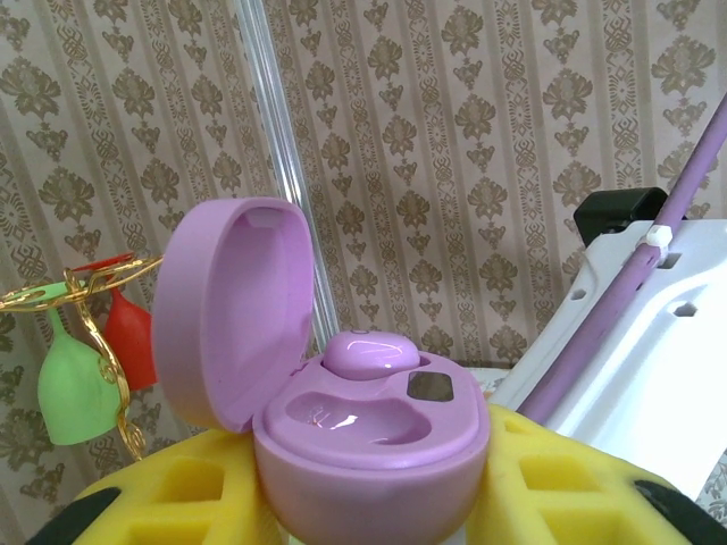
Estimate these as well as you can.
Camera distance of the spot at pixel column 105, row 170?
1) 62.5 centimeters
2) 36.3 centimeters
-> 1
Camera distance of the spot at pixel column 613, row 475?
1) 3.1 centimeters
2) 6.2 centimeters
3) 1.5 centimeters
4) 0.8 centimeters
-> 2
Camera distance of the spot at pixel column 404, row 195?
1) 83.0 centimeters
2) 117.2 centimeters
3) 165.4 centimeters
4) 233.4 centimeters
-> 1
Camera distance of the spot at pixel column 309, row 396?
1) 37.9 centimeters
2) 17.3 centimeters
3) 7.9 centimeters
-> 3
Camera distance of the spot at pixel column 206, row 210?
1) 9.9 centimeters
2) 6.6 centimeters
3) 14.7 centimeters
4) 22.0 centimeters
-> 2
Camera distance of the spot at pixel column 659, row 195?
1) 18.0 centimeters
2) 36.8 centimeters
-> 1
